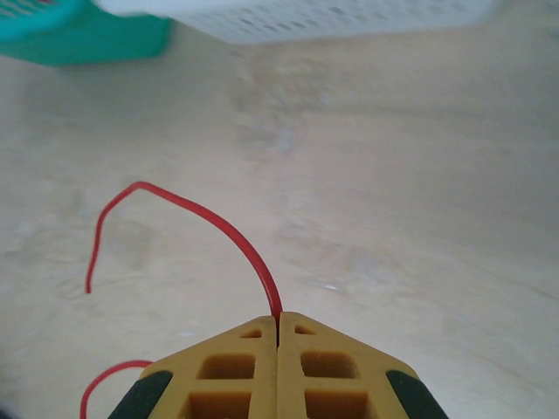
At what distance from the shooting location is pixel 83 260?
334 mm

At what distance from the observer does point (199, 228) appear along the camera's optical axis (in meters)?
0.28

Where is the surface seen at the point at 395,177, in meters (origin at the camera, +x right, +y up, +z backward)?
(0.075, 0.019, -0.218)

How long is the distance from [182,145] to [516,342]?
27.1cm

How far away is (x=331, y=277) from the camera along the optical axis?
8.91 inches

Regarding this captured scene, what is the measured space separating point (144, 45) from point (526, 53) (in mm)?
290

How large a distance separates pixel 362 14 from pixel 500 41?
0.08 m

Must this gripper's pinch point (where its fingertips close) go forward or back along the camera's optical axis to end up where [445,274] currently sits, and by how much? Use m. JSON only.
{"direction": "forward", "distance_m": 0.104}

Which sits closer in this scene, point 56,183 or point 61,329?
point 61,329

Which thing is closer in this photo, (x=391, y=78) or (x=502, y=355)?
(x=502, y=355)

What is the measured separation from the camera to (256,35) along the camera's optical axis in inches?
10.12

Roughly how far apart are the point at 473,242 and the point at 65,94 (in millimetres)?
430

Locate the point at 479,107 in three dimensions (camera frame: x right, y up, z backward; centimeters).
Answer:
(12.0, 5.9, -20.3)

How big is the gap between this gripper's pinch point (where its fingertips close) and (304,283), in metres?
0.14

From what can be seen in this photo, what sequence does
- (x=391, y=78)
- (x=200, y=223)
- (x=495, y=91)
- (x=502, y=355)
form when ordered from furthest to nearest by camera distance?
(x=200, y=223) > (x=391, y=78) > (x=495, y=91) > (x=502, y=355)

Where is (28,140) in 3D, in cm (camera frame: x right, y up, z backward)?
(-29.9, 8.1, -41.0)

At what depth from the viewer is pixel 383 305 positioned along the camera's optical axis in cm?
21.0

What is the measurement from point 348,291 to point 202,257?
0.389ft

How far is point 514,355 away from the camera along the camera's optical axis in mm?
178

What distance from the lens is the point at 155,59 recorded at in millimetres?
333

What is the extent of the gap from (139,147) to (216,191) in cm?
10.3

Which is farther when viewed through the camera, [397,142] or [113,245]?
[113,245]

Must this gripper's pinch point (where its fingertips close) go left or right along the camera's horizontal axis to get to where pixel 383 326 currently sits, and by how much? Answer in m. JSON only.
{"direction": "right", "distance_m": 0.063}

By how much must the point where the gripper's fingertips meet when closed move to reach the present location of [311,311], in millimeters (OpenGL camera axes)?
(22, -35, -135)

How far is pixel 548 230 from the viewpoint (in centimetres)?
18.0

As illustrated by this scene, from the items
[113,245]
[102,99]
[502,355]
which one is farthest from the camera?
[102,99]

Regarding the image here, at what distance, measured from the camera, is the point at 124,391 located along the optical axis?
0.944ft
